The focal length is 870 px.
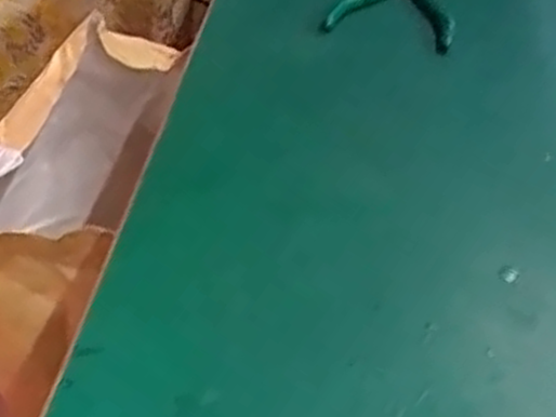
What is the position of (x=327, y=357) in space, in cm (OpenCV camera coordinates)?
(2.2, 6.7, 39.1)

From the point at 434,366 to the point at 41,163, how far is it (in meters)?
0.521

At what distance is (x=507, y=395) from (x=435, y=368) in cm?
3.1

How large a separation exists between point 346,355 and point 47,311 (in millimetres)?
300

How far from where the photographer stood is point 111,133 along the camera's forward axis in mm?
837

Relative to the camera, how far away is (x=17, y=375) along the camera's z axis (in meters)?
0.647

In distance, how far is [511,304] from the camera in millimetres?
406

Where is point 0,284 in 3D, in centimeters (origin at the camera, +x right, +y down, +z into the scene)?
(-20.2, 5.5, 61.8)

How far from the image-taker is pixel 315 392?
369mm

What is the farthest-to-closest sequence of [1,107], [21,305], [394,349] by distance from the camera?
[1,107], [21,305], [394,349]

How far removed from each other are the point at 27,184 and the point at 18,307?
0.690 ft

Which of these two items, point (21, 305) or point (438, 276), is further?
point (21, 305)

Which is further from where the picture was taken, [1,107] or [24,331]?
[1,107]

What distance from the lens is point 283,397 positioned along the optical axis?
14.52 inches

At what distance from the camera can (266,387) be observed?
0.374m

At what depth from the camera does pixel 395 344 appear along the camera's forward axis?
395mm

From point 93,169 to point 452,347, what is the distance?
53.7cm

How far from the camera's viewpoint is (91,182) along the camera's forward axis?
862mm

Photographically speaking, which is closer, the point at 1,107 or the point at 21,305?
the point at 21,305

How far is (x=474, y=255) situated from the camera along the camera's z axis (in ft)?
1.414

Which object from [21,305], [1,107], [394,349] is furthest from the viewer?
[1,107]

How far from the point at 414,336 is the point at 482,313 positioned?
3.4cm

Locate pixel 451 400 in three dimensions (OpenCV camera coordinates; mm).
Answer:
(73, 81, 369)
